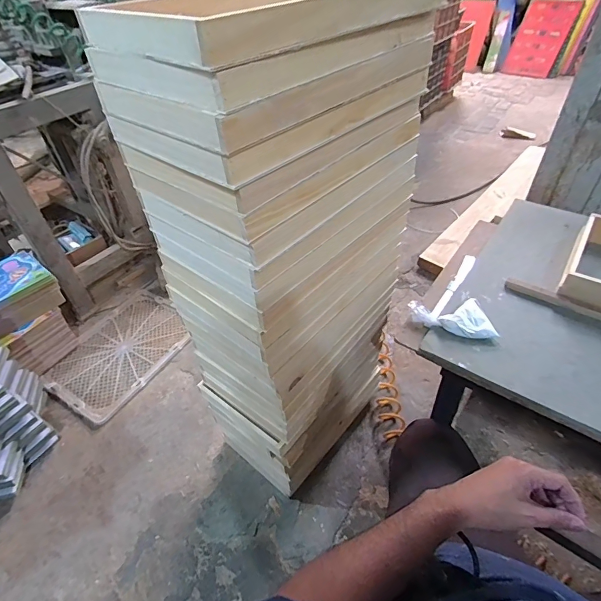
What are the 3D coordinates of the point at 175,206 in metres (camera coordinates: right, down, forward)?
(-0.165, -0.124, 0.507)

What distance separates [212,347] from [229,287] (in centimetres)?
21.3

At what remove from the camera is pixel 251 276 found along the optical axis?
46.9cm

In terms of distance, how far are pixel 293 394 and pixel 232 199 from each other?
38.6 centimetres

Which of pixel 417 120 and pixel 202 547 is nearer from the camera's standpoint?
pixel 417 120

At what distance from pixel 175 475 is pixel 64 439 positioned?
14.04 inches

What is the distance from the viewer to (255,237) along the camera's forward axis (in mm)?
438

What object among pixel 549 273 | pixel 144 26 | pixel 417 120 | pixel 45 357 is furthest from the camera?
pixel 45 357

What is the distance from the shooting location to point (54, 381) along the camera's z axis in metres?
1.23

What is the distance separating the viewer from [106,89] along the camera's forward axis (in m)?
0.45

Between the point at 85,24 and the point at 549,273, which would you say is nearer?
the point at 85,24

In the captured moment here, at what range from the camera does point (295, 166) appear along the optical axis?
0.44 meters

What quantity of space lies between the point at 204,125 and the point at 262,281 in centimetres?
18.8

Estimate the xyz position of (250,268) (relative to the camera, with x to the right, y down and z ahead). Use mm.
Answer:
(-61, -38, 463)

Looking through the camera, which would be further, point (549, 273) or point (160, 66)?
point (549, 273)

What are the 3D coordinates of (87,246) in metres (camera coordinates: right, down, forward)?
(-0.781, -0.199, 1.406)

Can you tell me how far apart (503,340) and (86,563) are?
3.369 feet

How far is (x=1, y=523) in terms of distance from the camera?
3.117ft

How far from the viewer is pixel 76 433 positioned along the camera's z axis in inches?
43.48

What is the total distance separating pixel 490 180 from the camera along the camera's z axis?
78.25 inches

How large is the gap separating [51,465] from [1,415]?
0.21 m

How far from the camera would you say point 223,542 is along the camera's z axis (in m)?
0.90

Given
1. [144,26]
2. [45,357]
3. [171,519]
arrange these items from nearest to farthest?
[144,26]
[171,519]
[45,357]
